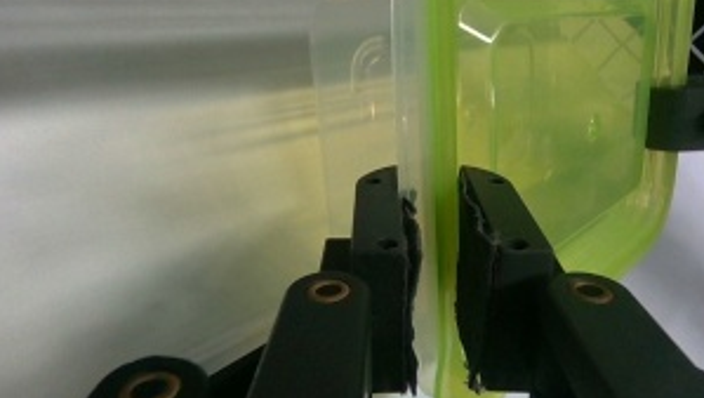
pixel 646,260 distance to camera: 25 cm
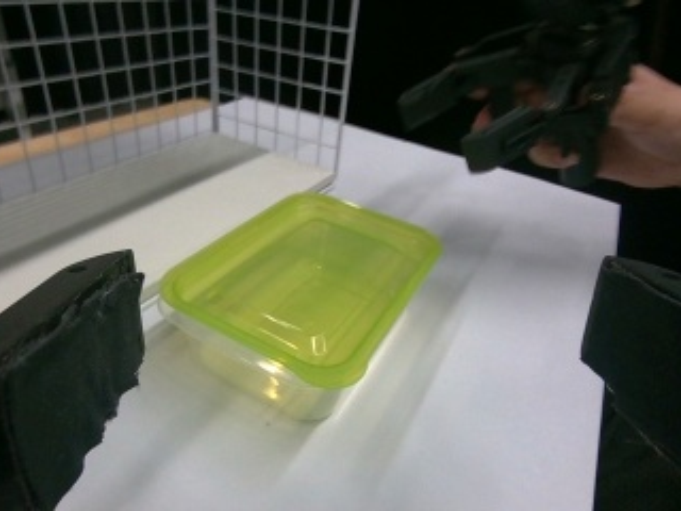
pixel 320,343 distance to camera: 27 cm
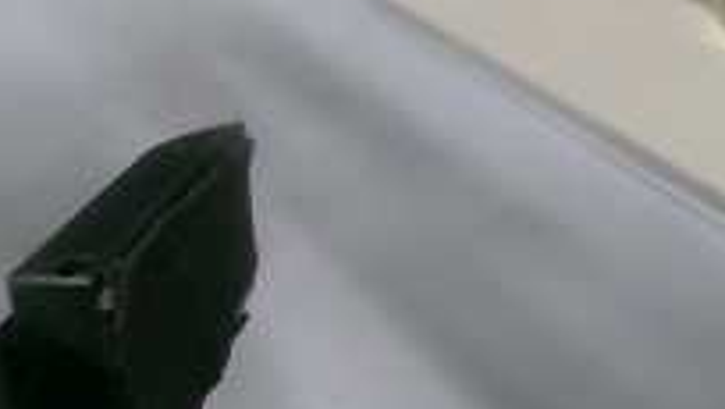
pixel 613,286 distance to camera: 21 cm
